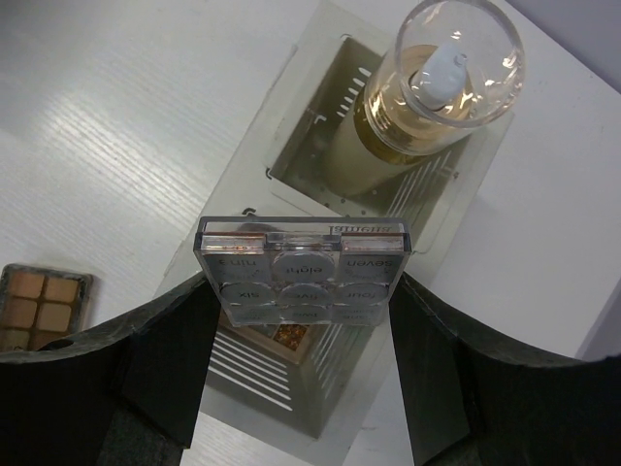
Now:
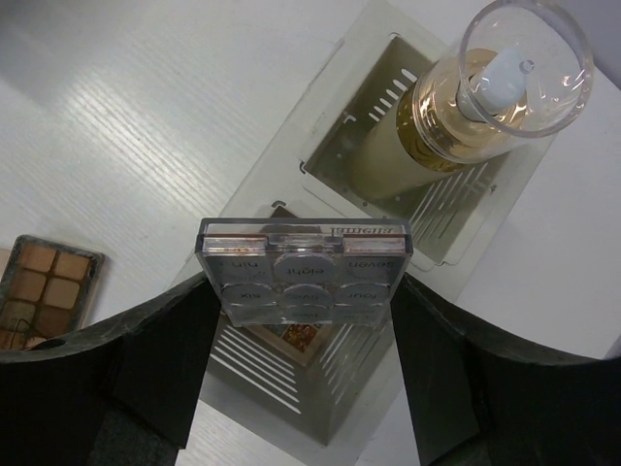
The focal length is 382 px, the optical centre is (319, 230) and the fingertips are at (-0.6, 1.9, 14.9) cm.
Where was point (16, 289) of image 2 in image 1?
[8, 317]
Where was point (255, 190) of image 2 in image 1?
[225, 200]
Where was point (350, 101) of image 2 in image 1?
[310, 104]
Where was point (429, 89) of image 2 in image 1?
[377, 89]
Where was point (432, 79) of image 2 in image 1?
[378, 78]
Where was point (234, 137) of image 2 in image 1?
[209, 147]
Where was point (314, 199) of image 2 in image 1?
[284, 203]
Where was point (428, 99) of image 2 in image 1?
[378, 98]
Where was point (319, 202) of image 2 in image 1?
[289, 206]
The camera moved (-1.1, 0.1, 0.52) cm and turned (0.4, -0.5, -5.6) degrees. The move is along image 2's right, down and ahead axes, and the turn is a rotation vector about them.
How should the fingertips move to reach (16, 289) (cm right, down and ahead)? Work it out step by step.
Same point in image 1: (8, 317)
Lens distortion: small
Corrected for the turn = (8, 317) rotated by (-0.4, 0.5, 5.6) degrees = (6, 289)
Parallax in x = 6 - 16 = -10 px
Pixels from centre = 6 - 319 = -313 px
Depth = (focal length * move right - pixels from centre * move ahead) / parallax = (382 * (-1.1) - (-313) * 0.52) / (-10) = (-420.2 - (-162.76)) / (-10) = -257.44 / (-10) = 25.7 cm
Right of the camera ~ -20.7 cm
Down from the camera ~ 4.0 cm
Offset = (right, down, depth) - fingertips = (-20.7, 4.0, 25.7) - (-0.6, 1.9, 14.9) = (-20.1, 2.1, 10.8) cm
Between the fingers? no
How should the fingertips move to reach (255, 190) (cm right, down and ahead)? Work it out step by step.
Same point in image 1: (225, 200)
Lens distortion: small
Corrected for the turn = (225, 200) rotated by (-0.4, 0.5, 5.6) degrees = (232, 194)
Parallax in x = 232 - 255 = -23 px
Pixels from centre = 232 - 319 = -87 px
Depth = (focal length * move right - pixels from centre * move ahead) / parallax = (382 * (-1.1) - (-87) * 0.52) / (-23) = (-420.2 - (-45.24)) / (-23) = -374.96 / (-23) = 16.3 cm
Right of the camera = (x - centre x) * depth / focal length = (255 - 319) * 16.3 / 382 = -2.7 cm
Down from the camera = (y - centre y) * depth / focal length = (190 - 230) * 16.3 / 382 = -1.7 cm
Offset = (right, down, depth) - fingertips = (-2.7, -1.7, 16.3) - (-0.6, 1.9, 14.9) = (-2.1, -3.6, 1.4) cm
Between the fingers? no
